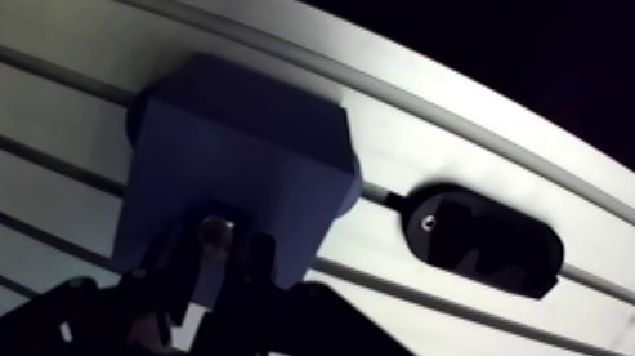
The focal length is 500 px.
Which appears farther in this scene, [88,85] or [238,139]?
[88,85]

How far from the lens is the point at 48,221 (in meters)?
0.257

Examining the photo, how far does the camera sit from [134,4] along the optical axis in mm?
217

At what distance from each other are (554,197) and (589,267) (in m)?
0.062

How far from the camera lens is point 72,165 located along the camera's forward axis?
250 millimetres

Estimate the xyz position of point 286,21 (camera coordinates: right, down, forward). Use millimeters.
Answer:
(-14, -72, 219)

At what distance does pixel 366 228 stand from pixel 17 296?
0.233 m

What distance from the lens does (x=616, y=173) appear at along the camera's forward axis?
0.251 m

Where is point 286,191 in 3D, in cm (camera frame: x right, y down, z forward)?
(-1.1, 0.5, 16.9)

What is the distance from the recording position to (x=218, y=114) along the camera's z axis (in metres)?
0.166

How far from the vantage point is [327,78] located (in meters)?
0.230

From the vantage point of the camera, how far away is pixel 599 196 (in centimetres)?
26.3

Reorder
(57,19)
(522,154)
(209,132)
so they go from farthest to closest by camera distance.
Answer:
(522,154) → (57,19) → (209,132)

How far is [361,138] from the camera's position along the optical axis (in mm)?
242

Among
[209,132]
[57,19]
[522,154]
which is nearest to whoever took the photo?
[209,132]

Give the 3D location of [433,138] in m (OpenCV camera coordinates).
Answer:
(0.058, -0.020, 0.242)

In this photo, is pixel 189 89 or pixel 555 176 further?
pixel 555 176

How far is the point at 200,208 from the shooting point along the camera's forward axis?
0.172 metres

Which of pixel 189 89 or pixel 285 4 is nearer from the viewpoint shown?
pixel 189 89

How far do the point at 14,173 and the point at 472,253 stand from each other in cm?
25.0

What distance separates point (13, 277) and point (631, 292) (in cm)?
42.2

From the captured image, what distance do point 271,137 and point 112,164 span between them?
0.121 m

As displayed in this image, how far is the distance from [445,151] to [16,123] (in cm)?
23.0
